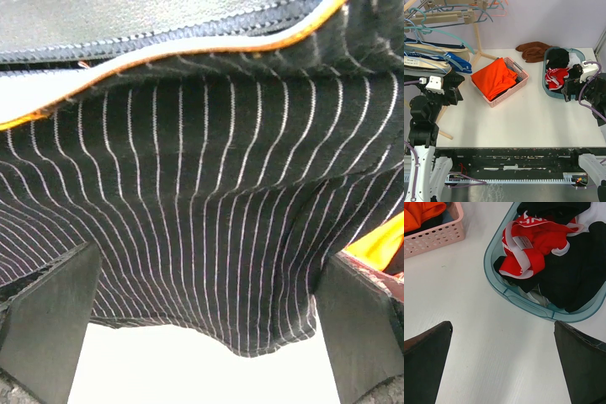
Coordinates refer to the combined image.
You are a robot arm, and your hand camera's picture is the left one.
The black pinstriped fabric brief at (x=207, y=169) lies roughly 4.8cm from the fingertips.
